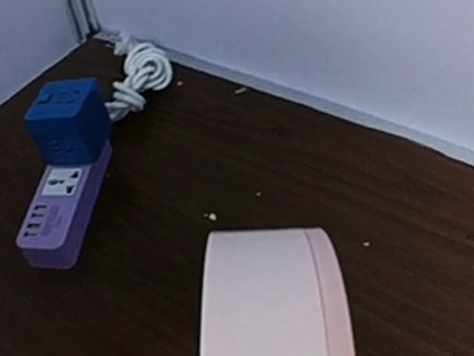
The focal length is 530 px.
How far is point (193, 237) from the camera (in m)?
0.457
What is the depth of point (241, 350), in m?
0.088
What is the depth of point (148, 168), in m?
0.521
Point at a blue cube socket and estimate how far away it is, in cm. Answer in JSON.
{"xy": [67, 118], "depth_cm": 44.4}
